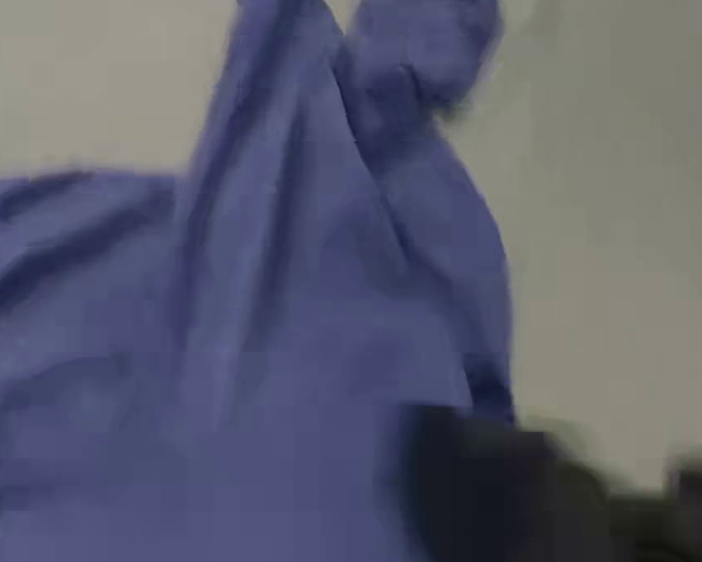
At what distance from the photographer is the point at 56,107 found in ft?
1.089

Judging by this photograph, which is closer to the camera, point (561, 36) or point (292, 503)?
point (292, 503)

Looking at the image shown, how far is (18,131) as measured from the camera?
32.2cm

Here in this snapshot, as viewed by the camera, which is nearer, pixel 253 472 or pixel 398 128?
pixel 253 472

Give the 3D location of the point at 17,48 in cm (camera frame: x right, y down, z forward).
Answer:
(-34.7, -24.8, 36.6)

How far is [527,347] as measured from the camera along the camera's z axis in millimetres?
273

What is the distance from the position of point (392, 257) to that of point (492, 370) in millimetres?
86

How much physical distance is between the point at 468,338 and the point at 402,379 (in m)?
0.044

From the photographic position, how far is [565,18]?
0.376 m

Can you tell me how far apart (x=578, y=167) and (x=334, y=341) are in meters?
0.214

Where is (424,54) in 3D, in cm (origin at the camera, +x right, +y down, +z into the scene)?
(6.1, -15.7, 31.4)

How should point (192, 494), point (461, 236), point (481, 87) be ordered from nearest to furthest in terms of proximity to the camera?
1. point (192, 494)
2. point (461, 236)
3. point (481, 87)

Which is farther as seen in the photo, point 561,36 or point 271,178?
point 561,36

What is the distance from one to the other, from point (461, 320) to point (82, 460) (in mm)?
226

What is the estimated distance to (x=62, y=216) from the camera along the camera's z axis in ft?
0.912

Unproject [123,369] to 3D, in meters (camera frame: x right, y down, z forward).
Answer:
(-0.128, 0.056, 0.250)

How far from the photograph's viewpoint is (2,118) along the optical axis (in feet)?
1.080

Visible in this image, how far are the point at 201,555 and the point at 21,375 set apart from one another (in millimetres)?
159

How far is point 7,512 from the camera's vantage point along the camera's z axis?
8.30 inches

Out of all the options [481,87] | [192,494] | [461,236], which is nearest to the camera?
[192,494]

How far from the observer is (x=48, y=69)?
1.154 ft

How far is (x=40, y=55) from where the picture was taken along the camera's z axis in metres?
0.360

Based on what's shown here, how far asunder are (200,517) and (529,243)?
0.810 feet
